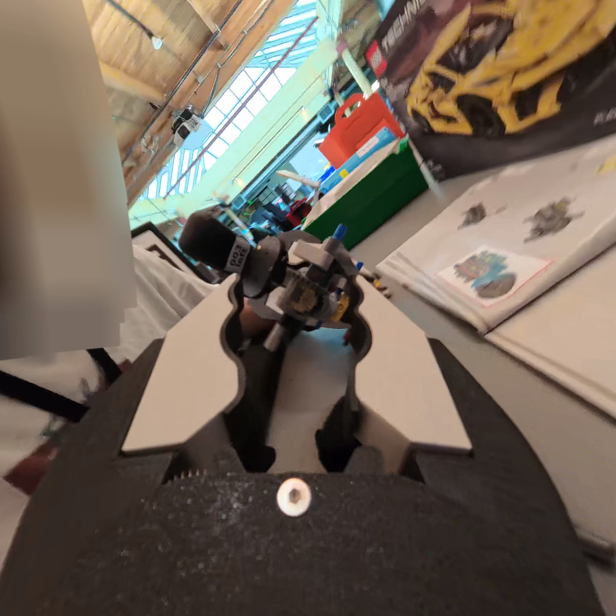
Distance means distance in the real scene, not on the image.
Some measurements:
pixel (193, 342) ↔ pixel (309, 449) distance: 20 centimeters.
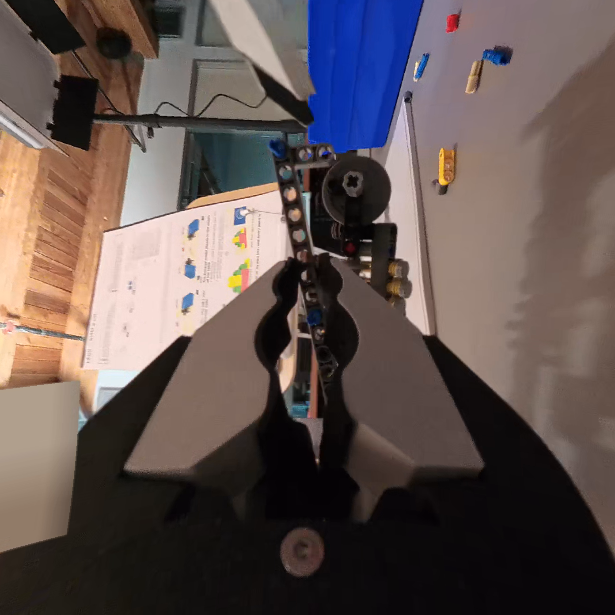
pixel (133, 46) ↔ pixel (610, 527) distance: 609 centimeters.
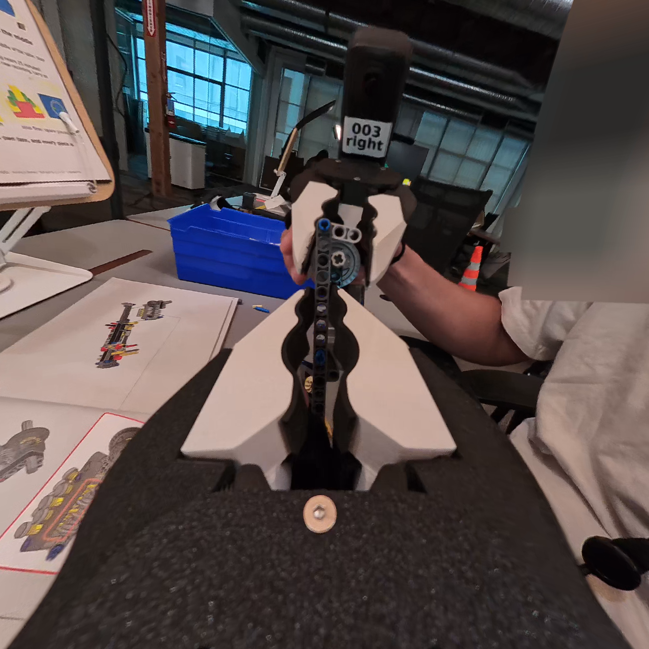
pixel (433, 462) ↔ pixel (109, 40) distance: 661 centimeters.
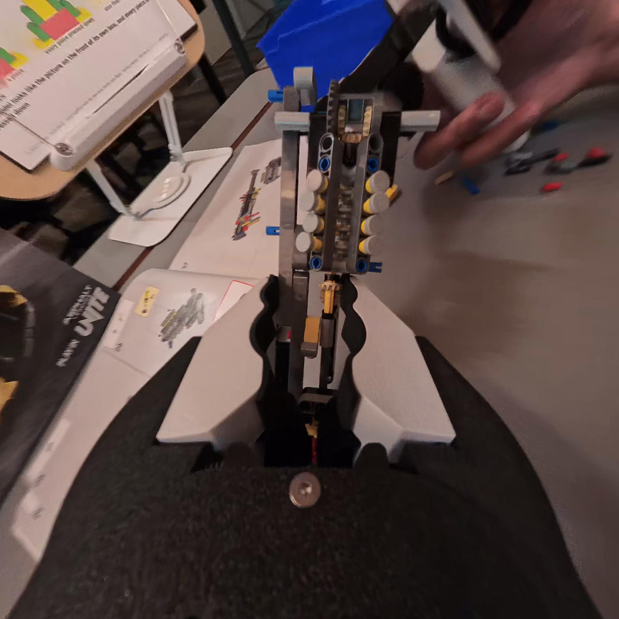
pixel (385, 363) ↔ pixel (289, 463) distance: 6 centimeters.
